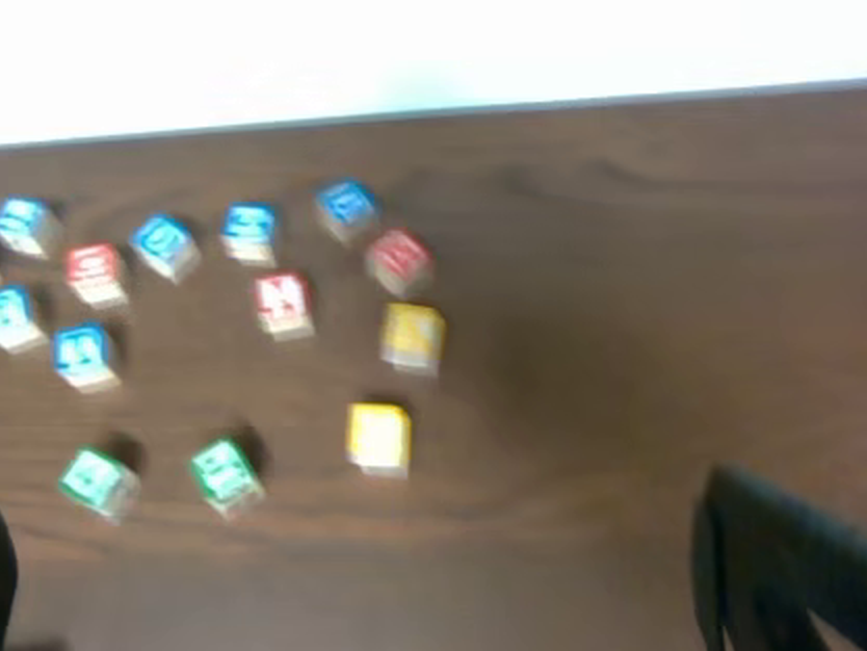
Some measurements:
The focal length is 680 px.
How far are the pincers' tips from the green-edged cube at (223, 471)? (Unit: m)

It's 0.327 m.

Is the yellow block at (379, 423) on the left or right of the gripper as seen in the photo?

The yellow block at (379, 423)? right.

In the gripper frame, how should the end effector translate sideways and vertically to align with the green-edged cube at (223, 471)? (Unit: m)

It's 0.069 m left and 0.193 m down in the gripper's frame.

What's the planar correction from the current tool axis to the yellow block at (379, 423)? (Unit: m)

To line the gripper up with the yellow block at (379, 423) in its own frame, it should move 0.026 m right and 0.170 m down.

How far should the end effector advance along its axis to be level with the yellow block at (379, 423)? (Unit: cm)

27.3 cm or so.

